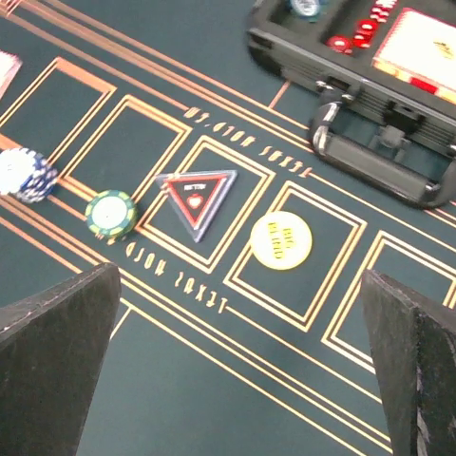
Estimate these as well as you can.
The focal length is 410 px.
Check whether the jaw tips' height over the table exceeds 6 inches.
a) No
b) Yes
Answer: b
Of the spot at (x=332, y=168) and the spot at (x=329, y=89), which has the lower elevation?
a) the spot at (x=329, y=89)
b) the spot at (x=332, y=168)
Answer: b
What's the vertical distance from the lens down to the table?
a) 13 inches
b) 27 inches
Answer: a
